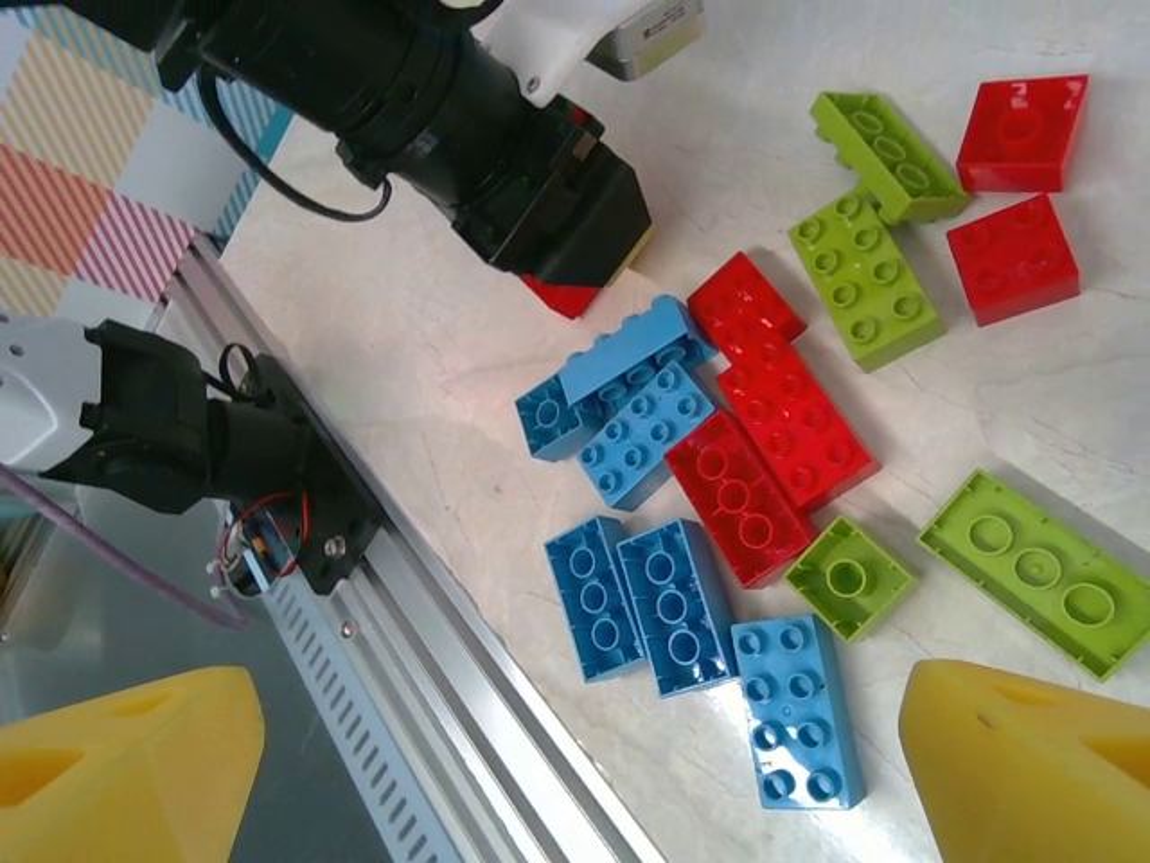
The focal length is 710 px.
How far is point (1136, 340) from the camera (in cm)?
22.4
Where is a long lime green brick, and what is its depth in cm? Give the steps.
Position in the image: (1088, 603)
Edge pixels: (1013, 612), (1074, 532)
Size in the image = √((1074 − 1013)² + (612 − 532)²) = 101 px
Actual size ≈ 3.1 cm
Distance from the camera = focal length × actual size ÷ size in the image = 710 × 3.1 ÷ 101 = 21.8 cm
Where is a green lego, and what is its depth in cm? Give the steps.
Position in the image: (911, 184)
Edge pixels: (822, 94), (939, 218)
Size in the image = √((939 − 822)² + (218 − 94)²) = 170 px
Actual size ≈ 6.6 cm
Distance from the camera = focal length × actual size ÷ size in the image = 710 × 6.6 ÷ 170 = 27.6 cm
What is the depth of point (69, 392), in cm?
33.3
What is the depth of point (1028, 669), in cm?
22.3
